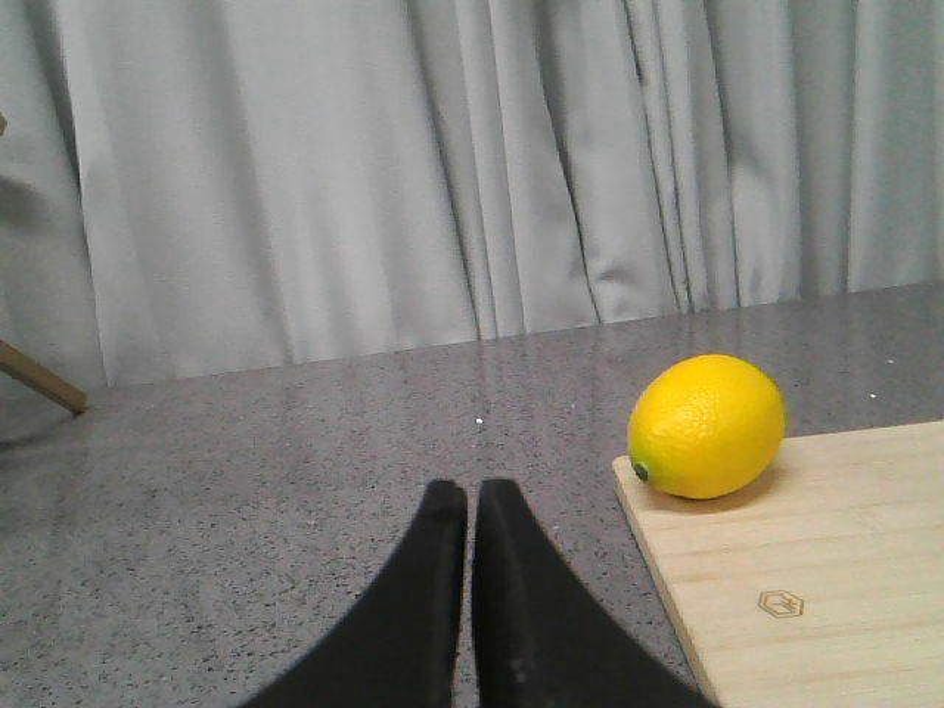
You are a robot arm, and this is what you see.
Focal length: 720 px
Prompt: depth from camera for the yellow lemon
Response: The camera sees the yellow lemon at a depth of 34.3 cm.

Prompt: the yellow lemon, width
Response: The estimated width of the yellow lemon is 7.6 cm.

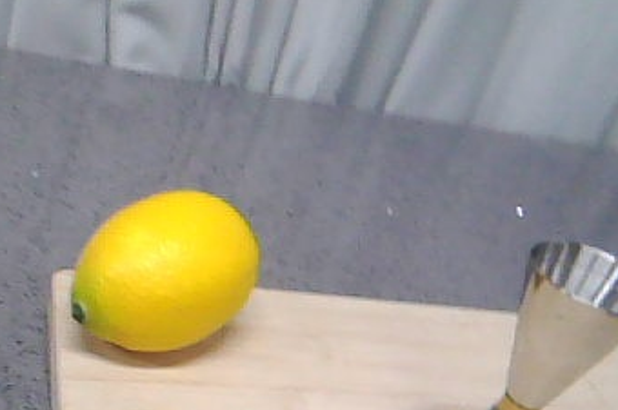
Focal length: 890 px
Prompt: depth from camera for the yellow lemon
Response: The camera sees the yellow lemon at a depth of 35.8 cm.

